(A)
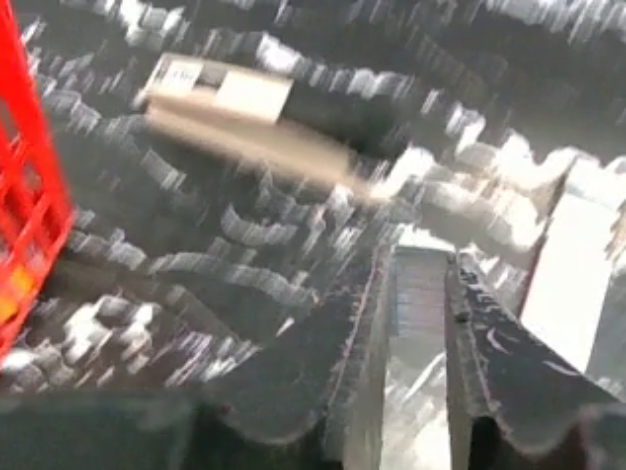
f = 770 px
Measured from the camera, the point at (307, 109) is 40.9 cm away.
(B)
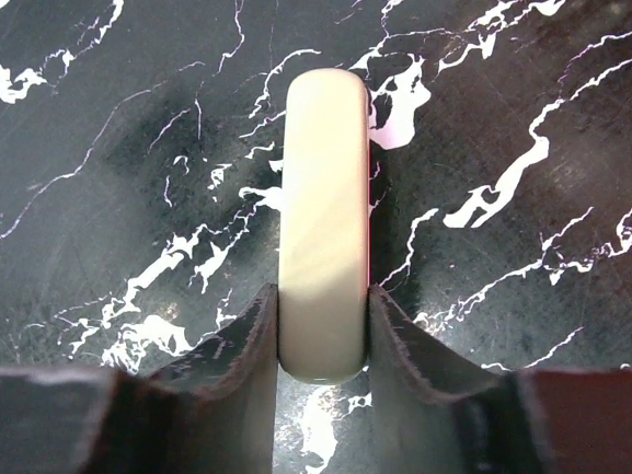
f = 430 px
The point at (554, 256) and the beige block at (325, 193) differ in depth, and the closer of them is the beige block at (325, 193).
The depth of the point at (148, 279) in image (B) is 19.4 cm.
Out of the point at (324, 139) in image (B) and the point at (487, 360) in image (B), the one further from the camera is the point at (487, 360) in image (B).
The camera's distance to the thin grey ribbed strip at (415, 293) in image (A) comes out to 14.5 cm.
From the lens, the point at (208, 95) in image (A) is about 41.7 cm away.
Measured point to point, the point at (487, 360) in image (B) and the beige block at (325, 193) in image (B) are 10.2 cm apart.
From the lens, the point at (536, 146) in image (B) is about 17.0 cm away.
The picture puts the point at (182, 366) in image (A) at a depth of 41.1 cm.
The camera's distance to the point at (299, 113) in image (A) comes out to 40.7 cm.
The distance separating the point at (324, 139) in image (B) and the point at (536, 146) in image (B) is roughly 9.2 cm.
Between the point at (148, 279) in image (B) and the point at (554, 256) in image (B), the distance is 17.4 cm.
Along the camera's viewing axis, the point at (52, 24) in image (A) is 47.7 cm out.
